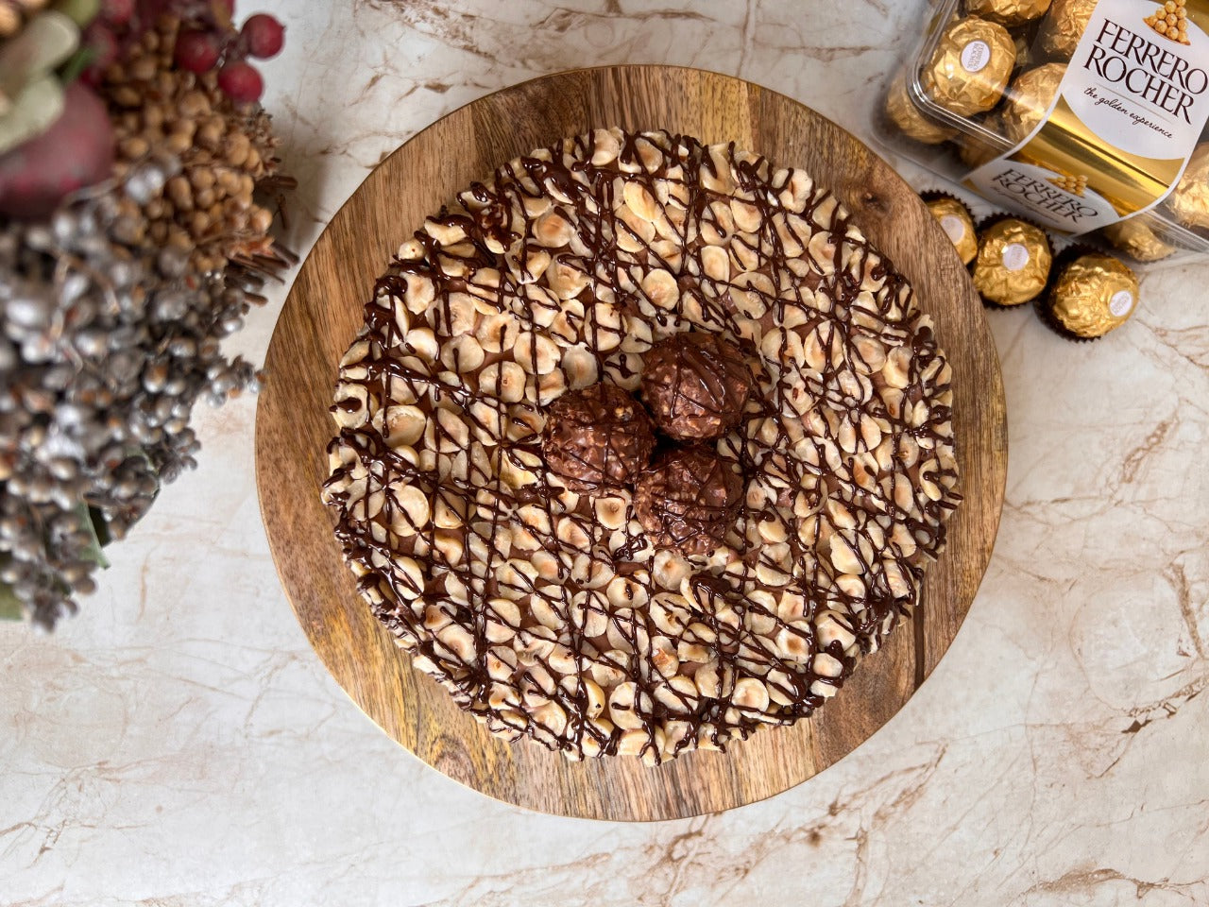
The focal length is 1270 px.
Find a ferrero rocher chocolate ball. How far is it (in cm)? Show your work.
Pixel: (597, 438)
Opposite edges: (542, 441), (653, 435)
Size in pixels = sqrt((653 - 542)^2 + (441 - 435)^2) = 111 px
Physical size ≈ 3.0 cm
Distance from the camera = focal length * physical size / size in pixels = 1270 * 3.0 / 111 = 34.3 cm
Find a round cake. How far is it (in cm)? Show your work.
Pixel: (627, 467)
Opposite edges: (453, 694), (831, 196)
Size in pixels = sqrt((831 - 453)^2 + (694 - 196)^2) = 625 px
Physical size ≈ 17.8 cm
Distance from the camera = focal length * physical size / size in pixels = 1270 * 17.8 / 625 = 36.2 cm
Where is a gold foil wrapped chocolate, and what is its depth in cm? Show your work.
Pixel: (970, 65)
Opposite edges: (945, 108), (996, 22)
Size in pixels = sqrt((996 - 945)^2 + (108 - 22)^2) = 100 px
Physical size ≈ 3.0 cm
Distance from the camera = focal length * physical size / size in pixels = 1270 * 3.0 / 100 = 38.1 cm
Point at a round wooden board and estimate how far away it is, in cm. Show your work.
Pixel: (341, 315)
Opposite edges: (547, 811), (668, 67)
Size in pixels = sqrt((668 - 547)^2 + (811 - 67)^2) = 754 px
Physical size ≈ 22.8 cm
Distance from the camera = focal length * physical size / size in pixels = 1270 * 22.8 / 754 = 38.4 cm
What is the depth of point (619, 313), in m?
0.358
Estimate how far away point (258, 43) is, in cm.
29.4
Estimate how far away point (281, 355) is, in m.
0.375
